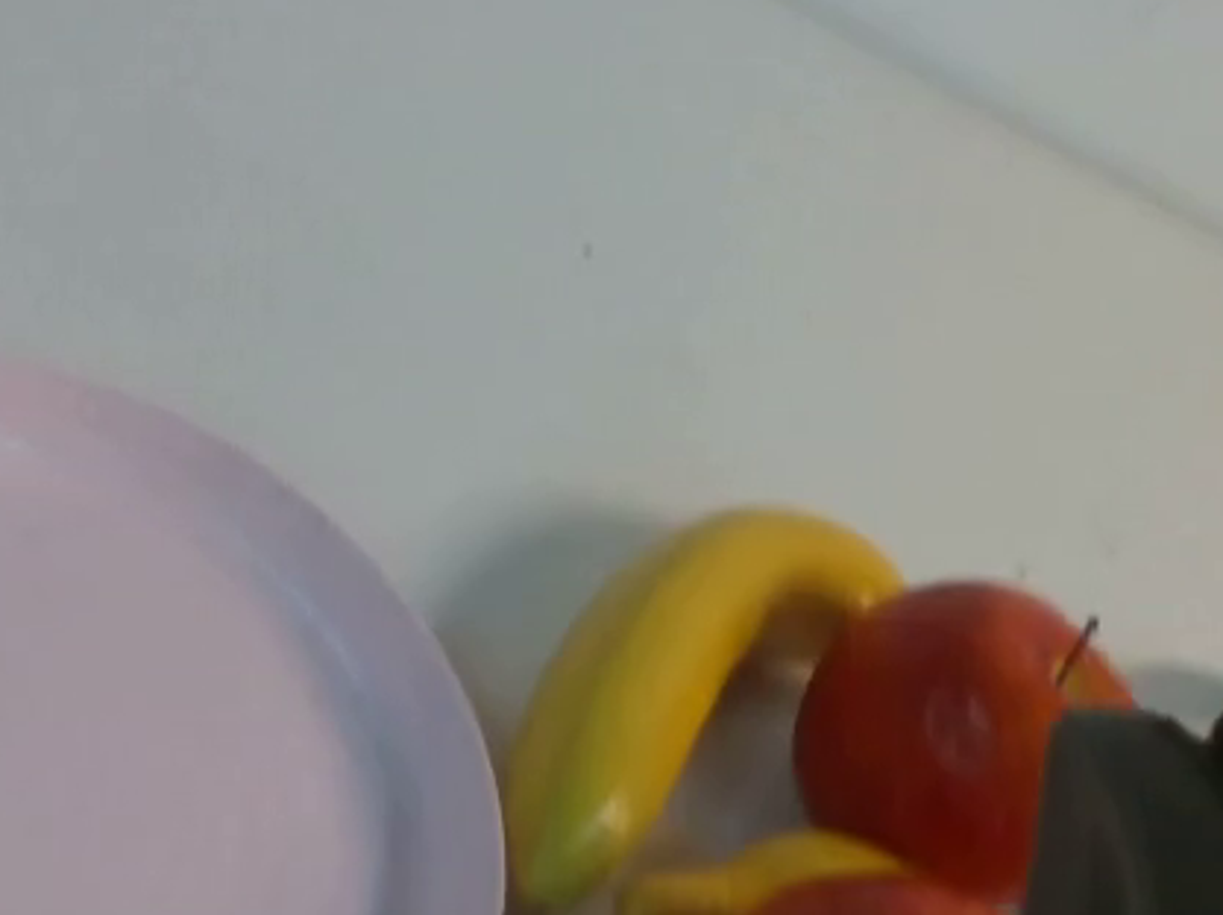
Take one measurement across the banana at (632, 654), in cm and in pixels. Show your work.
Actual size ≈ 3.7 cm
Edge pixels: (588, 609), (703, 727)
Size in the image = √((703 - 588)² + (727 - 609)²) = 165 px
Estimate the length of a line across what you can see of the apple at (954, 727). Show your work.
Actual size ≈ 7.0 cm
Edge pixels: (896, 855), (1016, 591)
Size in the image = √((1016 - 896)² + (855 - 591)²) = 290 px
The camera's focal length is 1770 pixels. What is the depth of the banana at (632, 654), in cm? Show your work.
Distance = focal length × actual size / size in the image = 1770 × 3.7 / 165 = 39.7 cm
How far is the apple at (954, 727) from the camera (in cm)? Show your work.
Distance = focal length × actual size / size in the image = 1770 × 7.0 / 290 = 42.7 cm
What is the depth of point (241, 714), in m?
0.361
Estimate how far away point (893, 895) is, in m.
0.332
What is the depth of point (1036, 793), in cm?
38.7
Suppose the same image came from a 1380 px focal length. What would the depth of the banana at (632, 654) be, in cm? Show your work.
Distance = focal length × actual size / size in the image = 1380 × 3.7 / 165 = 30.9 cm
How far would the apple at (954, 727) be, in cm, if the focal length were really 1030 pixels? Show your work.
Distance = focal length × actual size / size in the image = 1030 × 7.0 / 290 = 24.9 cm
